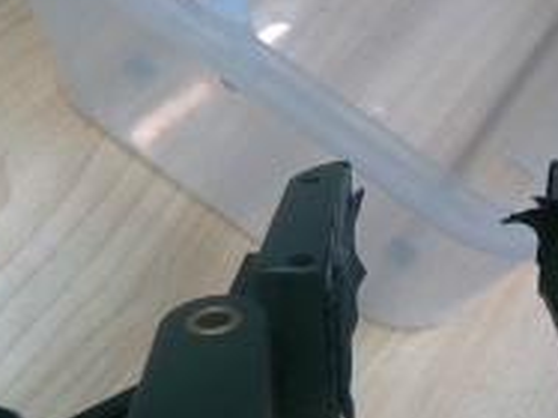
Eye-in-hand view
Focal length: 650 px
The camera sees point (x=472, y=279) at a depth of 17.0 centimeters.
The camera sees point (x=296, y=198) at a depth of 10.0 centimeters.
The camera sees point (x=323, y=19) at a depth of 27.8 centimeters.
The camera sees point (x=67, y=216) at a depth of 23.3 centimeters.
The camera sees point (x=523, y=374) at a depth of 22.3 centimeters.
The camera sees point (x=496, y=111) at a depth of 26.8 centimeters.
